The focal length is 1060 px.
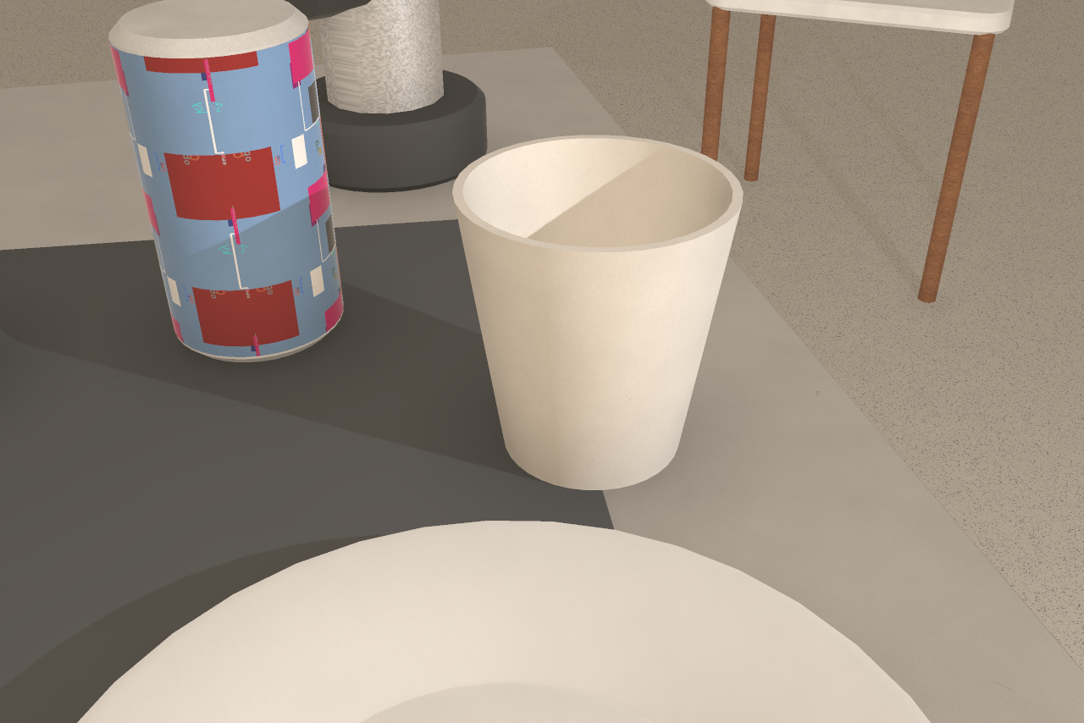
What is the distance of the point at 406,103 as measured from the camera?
533mm

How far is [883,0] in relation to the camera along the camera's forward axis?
1.531 metres

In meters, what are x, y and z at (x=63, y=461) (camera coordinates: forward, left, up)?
(0.351, 0.158, -0.033)

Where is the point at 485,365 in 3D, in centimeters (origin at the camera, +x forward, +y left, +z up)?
(39.9, 2.1, -0.1)

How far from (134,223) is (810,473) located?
34.2 cm

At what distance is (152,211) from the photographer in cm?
37.5

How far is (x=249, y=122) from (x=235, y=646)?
0.175 m

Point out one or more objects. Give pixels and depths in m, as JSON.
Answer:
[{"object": "cup", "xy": [595, 311], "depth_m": 0.290}]

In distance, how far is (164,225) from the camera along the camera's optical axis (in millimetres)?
373

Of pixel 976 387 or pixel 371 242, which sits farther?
pixel 976 387

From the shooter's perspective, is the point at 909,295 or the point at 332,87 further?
the point at 909,295

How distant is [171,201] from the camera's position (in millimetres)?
364

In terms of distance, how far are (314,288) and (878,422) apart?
1.181 meters

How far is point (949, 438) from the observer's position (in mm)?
1408

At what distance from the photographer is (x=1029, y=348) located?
159.7 centimetres

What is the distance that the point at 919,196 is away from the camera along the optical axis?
6.777 ft

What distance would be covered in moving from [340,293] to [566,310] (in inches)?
6.14

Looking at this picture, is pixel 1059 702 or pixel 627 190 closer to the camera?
pixel 1059 702
